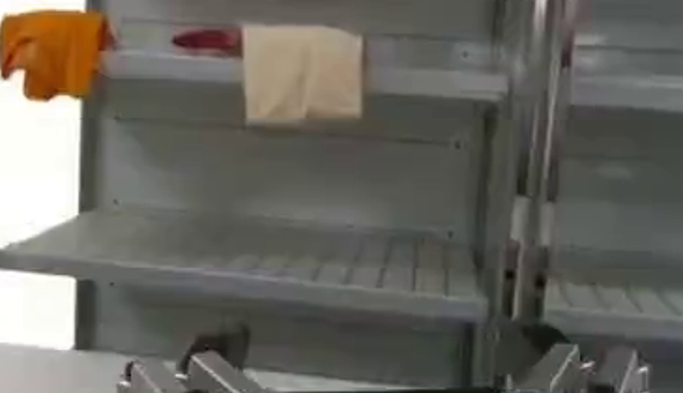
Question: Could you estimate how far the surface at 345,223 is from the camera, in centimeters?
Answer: 141.2 cm

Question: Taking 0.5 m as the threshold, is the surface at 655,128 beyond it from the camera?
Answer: yes

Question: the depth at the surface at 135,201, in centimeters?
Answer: 147.2 cm

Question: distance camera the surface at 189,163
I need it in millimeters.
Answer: 1437 mm

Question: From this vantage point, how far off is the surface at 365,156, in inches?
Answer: 54.2 in

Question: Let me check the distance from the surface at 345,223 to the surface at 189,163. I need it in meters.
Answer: 0.382 m

